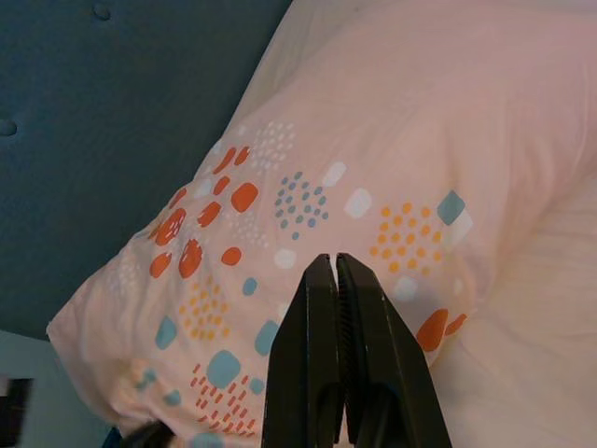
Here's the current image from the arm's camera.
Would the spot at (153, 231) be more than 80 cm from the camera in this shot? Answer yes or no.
no
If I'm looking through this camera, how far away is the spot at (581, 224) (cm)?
approx. 31.7 cm
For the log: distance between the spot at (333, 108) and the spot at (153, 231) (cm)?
approx. 23.9 cm
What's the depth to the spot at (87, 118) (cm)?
approx. 53.1 cm
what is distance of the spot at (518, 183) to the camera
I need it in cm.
approx. 28.7 cm
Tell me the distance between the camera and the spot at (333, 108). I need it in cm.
approx. 35.4 cm
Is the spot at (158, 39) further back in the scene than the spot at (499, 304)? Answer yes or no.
yes
